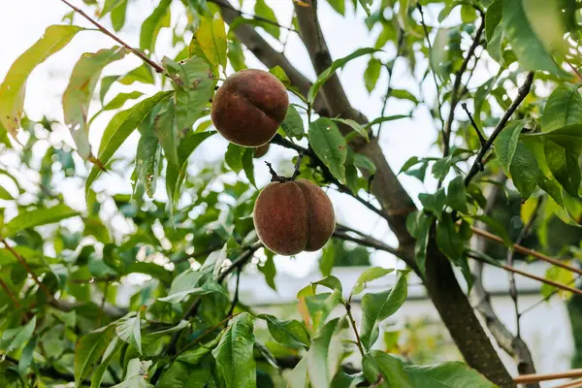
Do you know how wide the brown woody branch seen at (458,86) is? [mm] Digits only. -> 7
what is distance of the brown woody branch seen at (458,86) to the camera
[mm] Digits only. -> 921
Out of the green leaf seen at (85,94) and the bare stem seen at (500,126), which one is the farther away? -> bare stem
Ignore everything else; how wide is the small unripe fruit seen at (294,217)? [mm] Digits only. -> 63
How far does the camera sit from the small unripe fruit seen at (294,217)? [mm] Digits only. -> 766
